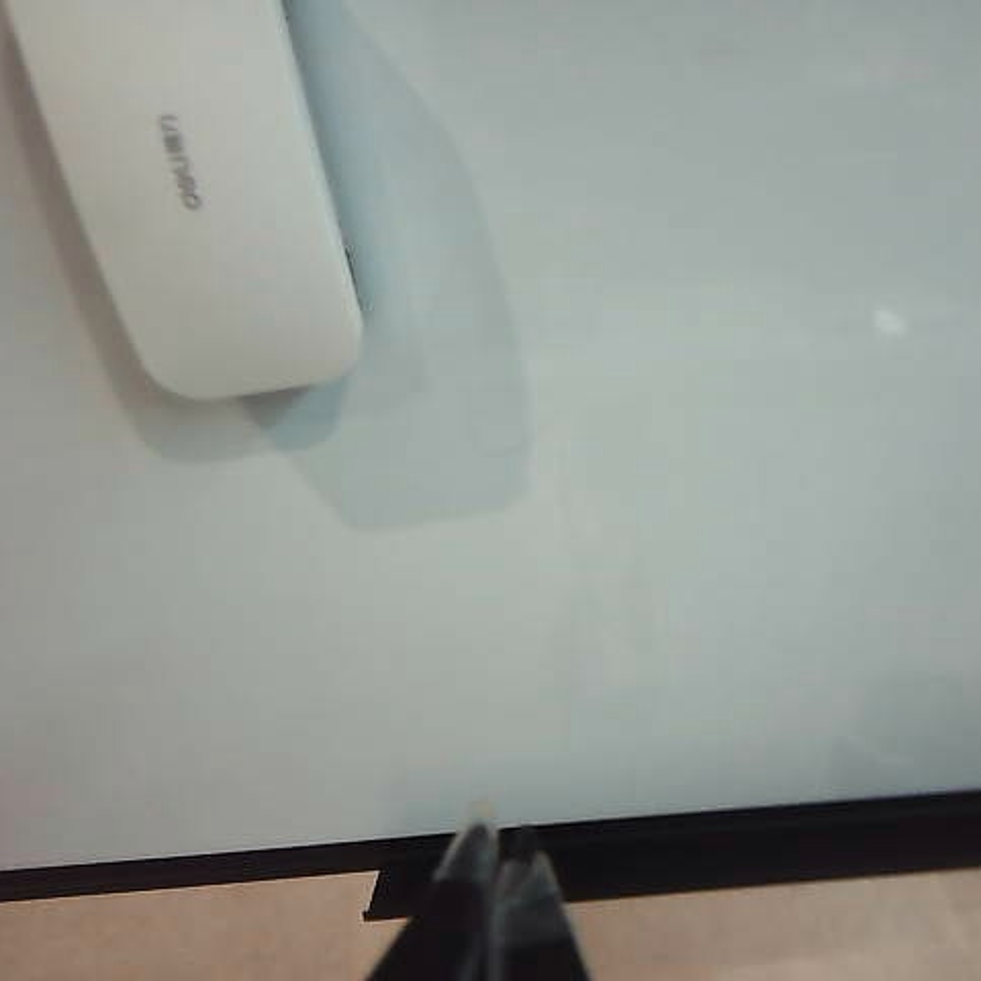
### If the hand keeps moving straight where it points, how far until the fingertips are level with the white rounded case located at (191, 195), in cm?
16.7 cm

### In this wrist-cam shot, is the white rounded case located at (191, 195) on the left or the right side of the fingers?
left

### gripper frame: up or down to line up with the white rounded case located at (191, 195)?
up

